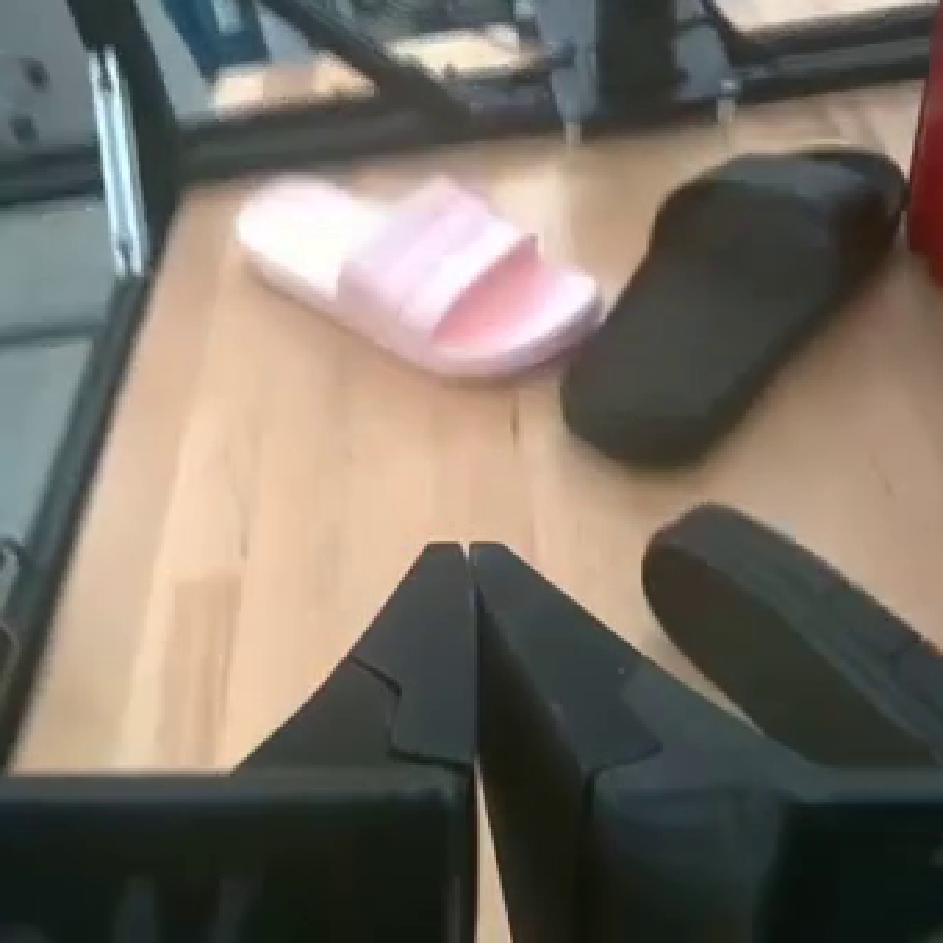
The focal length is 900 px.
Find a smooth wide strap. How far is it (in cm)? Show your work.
Pixel: (442, 245)
Edge pixels: (361, 309), (492, 208)
Apparent size = sqrt((492 - 361)^2 + (309 - 208)^2) = 165 px
True size ≈ 9.6 cm
Depth = focal length * true size / apparent size = 900 * 9.6 / 165 = 52.4 cm
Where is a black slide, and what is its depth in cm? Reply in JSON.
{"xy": [775, 231], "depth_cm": 46.9}
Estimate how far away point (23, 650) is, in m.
0.42
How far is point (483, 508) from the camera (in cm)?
44.6
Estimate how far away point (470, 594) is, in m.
0.09
